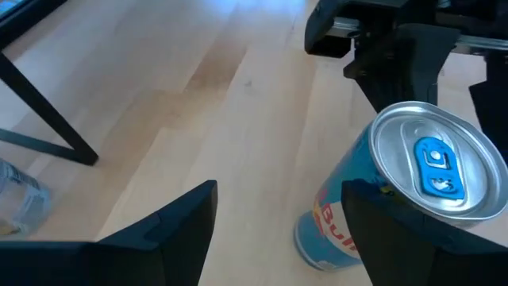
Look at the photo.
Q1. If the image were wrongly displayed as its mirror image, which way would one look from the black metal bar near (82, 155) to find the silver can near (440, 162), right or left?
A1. left

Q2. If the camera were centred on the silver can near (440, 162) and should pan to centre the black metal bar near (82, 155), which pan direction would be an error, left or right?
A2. right

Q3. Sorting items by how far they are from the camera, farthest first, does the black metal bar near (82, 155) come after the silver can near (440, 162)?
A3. no

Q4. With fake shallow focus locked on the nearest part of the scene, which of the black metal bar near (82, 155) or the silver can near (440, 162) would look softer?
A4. the black metal bar

